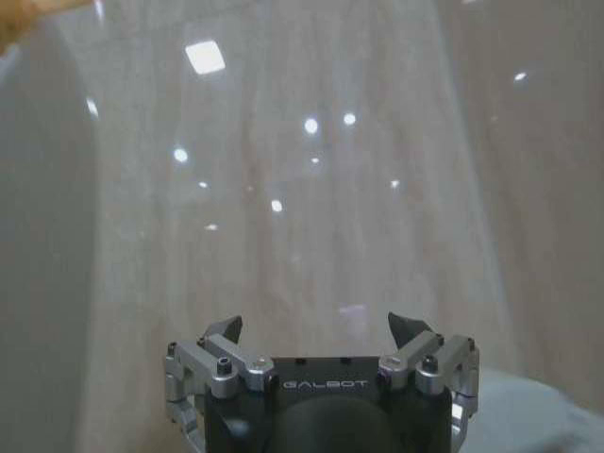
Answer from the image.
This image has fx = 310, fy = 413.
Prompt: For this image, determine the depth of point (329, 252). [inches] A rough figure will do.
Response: 20

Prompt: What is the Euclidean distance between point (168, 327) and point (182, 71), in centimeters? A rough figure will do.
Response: 35

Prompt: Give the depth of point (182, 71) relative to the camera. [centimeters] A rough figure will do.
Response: 56

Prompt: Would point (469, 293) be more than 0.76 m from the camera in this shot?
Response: No

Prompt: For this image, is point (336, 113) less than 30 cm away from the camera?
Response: No

